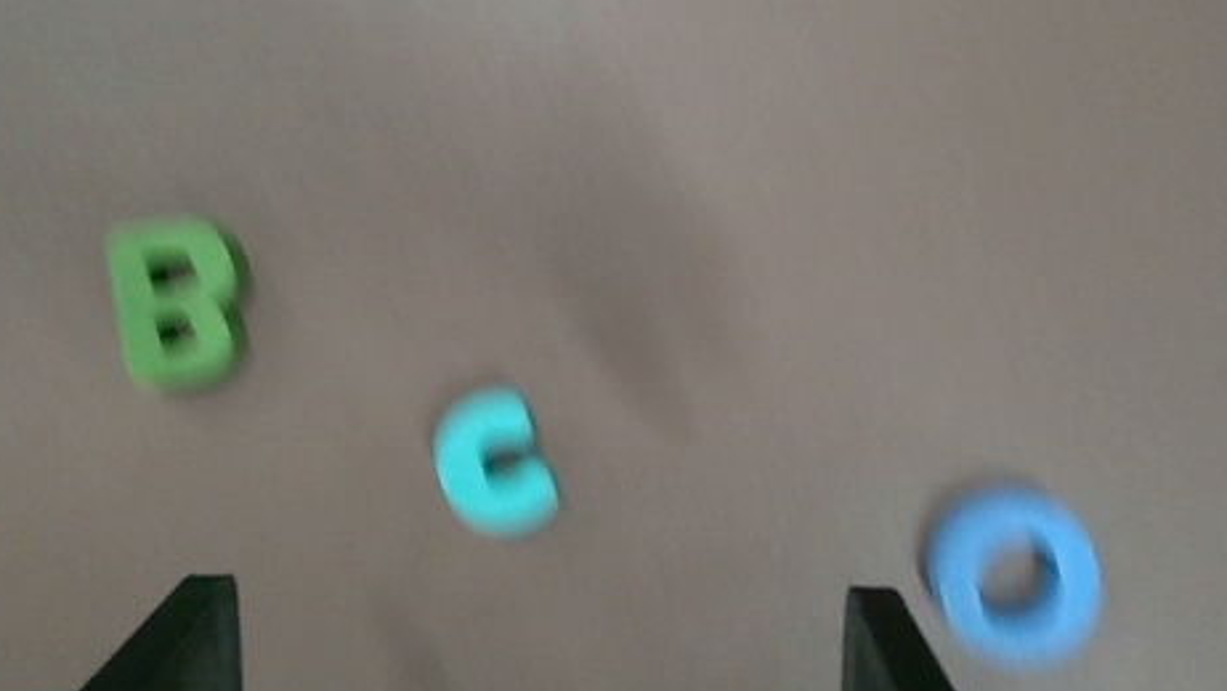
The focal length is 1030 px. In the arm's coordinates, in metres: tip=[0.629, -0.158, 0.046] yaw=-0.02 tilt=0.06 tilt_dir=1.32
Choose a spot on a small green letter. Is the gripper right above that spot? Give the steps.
Small green letter: pixel (179, 272)
Going straight down, the gripper lands at: (556, 537)
Error right in the picture: about -0.076 m
Error up in the picture: about 0.056 m
Picture right, in the arm's axes = (cos(yaw), sin(yaw)) = (cos(-0.02), sin(-0.02)) = (1.000, -0.020)
Picture up, in the arm's axes = (-sin(yaw), cos(yaw)) = (0.020, 1.000)
Move = error right * picture right + error up * picture up = -0.076 * (1.000, -0.020) + 0.056 * (0.020, 1.000) = (-0.075, 0.058) m
Goal = tip + move = (0.629, -0.158) + (-0.075, 0.058) = (0.554, -0.100) m
Length of the move = sqrt((-0.075)^2 + 0.058^2) = 0.095 m
Lined up (within 0.02 m)? 0.095 >= 0.02, so no
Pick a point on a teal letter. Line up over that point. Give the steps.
Teal letter: pixel (497, 485)
Going straight down, the gripper lands at: (556, 537)
Error right in the picture: about -0.010 m
Error up in the picture: about 0.013 m
Picture right, in the arm's axes = (cos(yaw), sin(yaw)) = (cos(-0.02), sin(-0.02)) = (1.000, -0.020)
Picture up, in the arm's axes = (-sin(yaw), cos(yaw)) = (0.020, 1.000)
Move = error right * picture right + error up * picture up = -0.010 * (1.000, -0.020) + 0.013 * (0.020, 1.000) = (-0.010, 0.013) m
Goal = tip + move = (0.629, -0.158) + (-0.010, 0.013) = (0.619, -0.145) m
Length of the move = sqrt((-0.010)^2 + 0.013^2) = 0.016 m
Already lined up (within 0.02 m)? 0.016 < 0.02, so yes
